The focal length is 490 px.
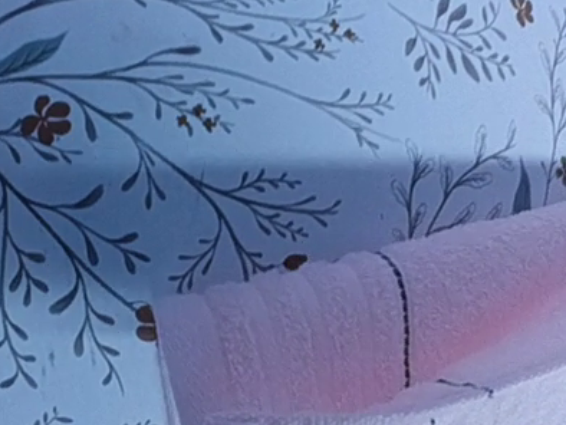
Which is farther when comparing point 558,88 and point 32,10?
point 558,88

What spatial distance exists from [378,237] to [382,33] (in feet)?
0.251

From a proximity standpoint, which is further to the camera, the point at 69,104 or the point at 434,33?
the point at 434,33

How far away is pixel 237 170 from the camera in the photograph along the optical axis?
0.523 ft

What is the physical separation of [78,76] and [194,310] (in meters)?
0.081

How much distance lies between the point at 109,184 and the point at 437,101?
0.415 feet

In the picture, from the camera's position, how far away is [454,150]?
0.189 metres

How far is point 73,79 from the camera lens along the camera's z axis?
0.459ft

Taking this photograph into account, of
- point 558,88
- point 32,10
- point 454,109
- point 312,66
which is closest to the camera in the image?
point 32,10

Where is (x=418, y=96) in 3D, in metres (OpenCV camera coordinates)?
(0.053, -0.044, 0.182)

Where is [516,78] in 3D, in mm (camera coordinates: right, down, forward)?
(106, -60, 200)

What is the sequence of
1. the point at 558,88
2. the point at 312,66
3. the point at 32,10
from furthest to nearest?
the point at 558,88 > the point at 312,66 > the point at 32,10

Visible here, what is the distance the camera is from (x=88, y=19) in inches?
5.51

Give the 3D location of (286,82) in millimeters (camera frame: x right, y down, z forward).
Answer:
(2, -44, 163)

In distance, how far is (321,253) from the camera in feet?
0.562

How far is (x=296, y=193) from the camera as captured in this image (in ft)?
0.547

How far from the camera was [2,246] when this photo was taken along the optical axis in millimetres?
135

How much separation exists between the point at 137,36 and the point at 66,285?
83 millimetres

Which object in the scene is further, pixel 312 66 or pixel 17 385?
pixel 312 66

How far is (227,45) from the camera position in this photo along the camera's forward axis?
6.14 inches

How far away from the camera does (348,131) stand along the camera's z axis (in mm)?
172

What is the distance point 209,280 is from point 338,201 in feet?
0.173

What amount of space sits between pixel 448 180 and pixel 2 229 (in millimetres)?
163
